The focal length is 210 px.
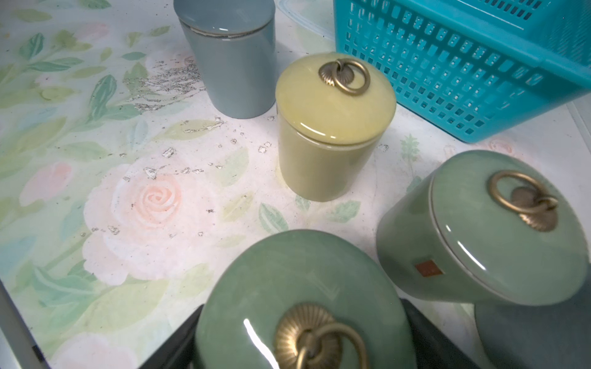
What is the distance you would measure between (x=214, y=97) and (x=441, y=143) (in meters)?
0.253

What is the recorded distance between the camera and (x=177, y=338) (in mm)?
73

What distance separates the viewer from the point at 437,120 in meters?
0.235

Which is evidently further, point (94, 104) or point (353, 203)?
point (94, 104)

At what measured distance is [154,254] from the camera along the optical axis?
0.169m

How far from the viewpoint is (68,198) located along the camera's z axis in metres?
0.182

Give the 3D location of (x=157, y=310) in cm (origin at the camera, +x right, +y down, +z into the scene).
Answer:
(-10.3, 8.3, 15.3)

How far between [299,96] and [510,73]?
0.172 meters

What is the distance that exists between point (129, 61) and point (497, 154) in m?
0.371

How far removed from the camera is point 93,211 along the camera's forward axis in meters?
0.179

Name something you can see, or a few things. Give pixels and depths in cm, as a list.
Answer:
- green tea canister (287, 281): 6.8 cm

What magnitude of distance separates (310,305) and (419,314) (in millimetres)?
48

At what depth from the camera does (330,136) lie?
0.119 metres

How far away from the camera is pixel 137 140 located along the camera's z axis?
21.0cm

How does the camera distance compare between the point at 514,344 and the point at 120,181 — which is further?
the point at 120,181

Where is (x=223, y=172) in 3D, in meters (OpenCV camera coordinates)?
(-0.072, -0.015, 0.202)

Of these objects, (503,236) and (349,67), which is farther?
(349,67)

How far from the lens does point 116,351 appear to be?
142 mm
